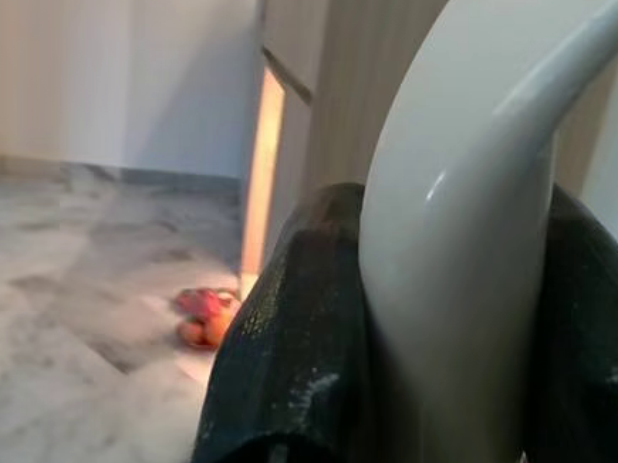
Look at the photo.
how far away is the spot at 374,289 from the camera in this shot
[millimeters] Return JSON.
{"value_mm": 62}
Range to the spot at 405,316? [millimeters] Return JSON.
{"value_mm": 61}
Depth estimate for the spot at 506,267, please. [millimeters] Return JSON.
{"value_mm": 58}
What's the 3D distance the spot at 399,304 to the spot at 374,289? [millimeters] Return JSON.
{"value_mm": 3}
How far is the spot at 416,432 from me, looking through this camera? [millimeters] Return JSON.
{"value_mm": 67}
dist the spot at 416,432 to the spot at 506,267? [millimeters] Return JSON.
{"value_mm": 22}
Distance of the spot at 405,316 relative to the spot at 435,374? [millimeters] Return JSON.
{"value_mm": 8}
